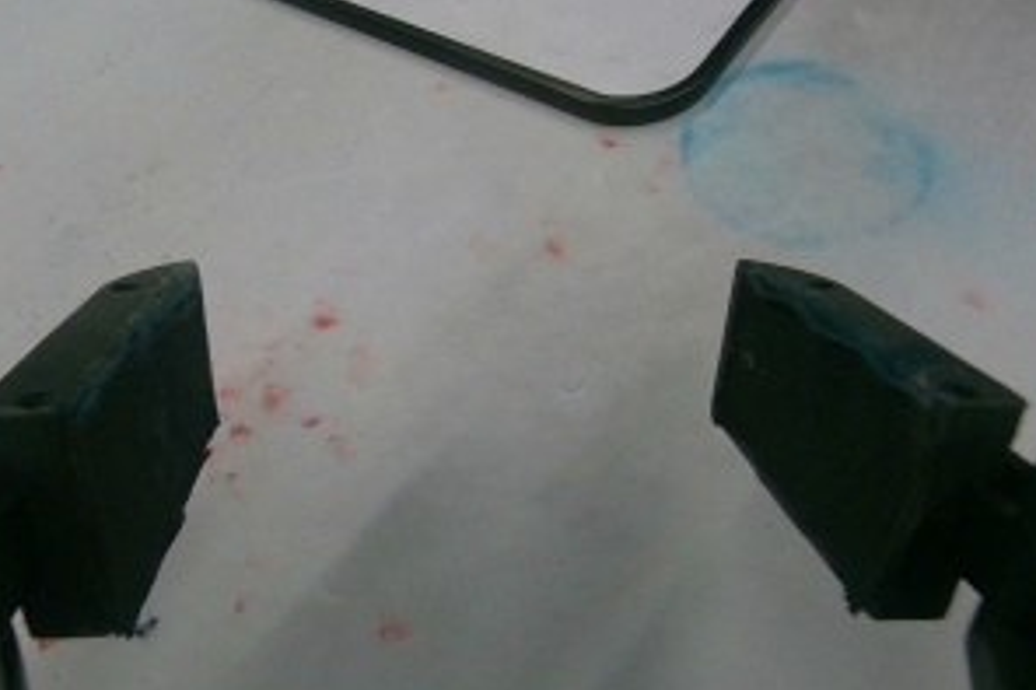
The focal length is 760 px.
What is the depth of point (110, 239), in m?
0.17
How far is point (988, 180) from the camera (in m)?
0.14
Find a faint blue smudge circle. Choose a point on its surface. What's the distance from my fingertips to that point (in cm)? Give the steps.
Where the fingertips would meet: pixel (460, 328), depth ≈ 10.8 cm
Faint blue smudge circle: pixel (810, 169), depth ≈ 14.5 cm
Forward = object depth - fingertip depth = 14.5 - 10.8 = 3.7 cm
Right of the fingertips ≈ 6.9 cm
Down from the fingertips ≈ -3.2 cm
Straight-line distance = √(forward² + right² + down²) = √(3.7² + 6.9² + (-3.2)²) = 8.5 cm
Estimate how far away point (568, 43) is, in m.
0.17
